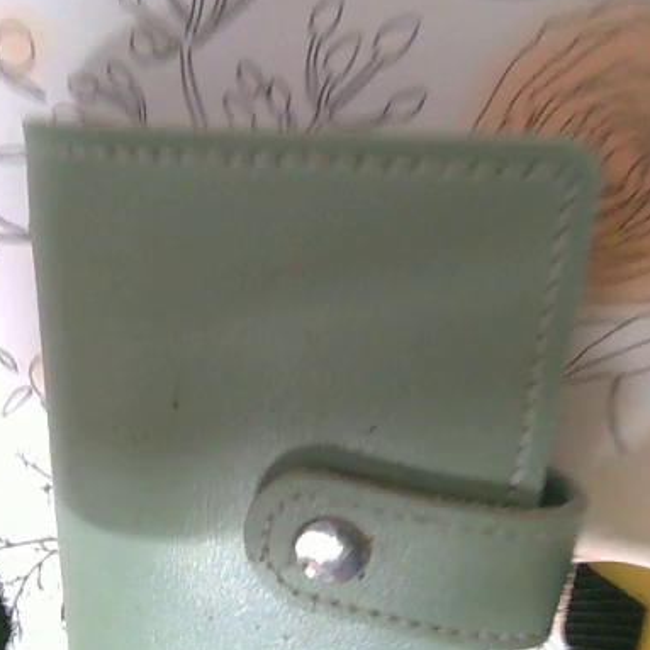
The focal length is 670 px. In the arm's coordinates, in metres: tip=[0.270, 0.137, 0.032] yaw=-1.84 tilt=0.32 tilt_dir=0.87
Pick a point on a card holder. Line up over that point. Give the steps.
Card holder: at (292, 428)
Going straight down, the gripper lands at: (288, 596)
Gap right in the image ≈ 0.000 m
Gap up in the image ≈ 0.026 m
Image right, in the arm's axes = (cos(yaw), sin(yaw)) = (cos(-1.84), sin(-1.84)) = (-0.266, -0.964)
Image up, in the arm's axes = (-sin(yaw), cos(yaw)) = (0.964, -0.266)
Move = gap right × image right + gap up × image up = 0.000 × (-0.266, -0.964) + 0.026 × (0.964, -0.266) = (0.025, -0.007) m
Target = tip + move = (0.270, 0.137) + (0.025, -0.007) = (0.295, 0.130) m
Distance to move = √(0.025² + (-0.007)²) = 0.026 m
Already lined up (within 0.02 m)? 0.026 ≥ 0.02, so no
